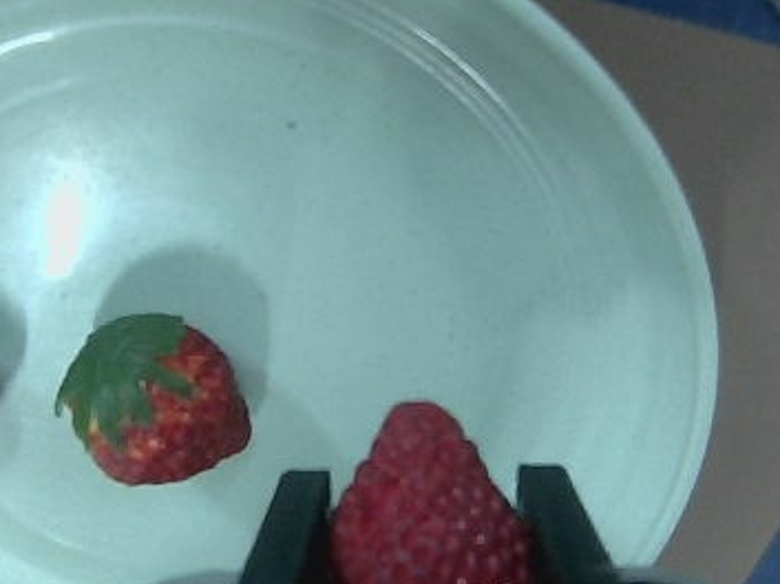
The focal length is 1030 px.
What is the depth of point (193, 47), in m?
0.170
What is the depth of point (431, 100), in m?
0.172
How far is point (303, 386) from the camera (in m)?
0.208
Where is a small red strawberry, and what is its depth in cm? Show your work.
Pixel: (155, 403)
Edges: (98, 328), (207, 467)
Span in the image = sqrt((207 - 98)^2 + (467 - 328)^2) = 177 px
Real span: about 3.2 cm
Depth = focal length * real span / span in the image = 1030 * 3.2 / 177 = 18.6 cm
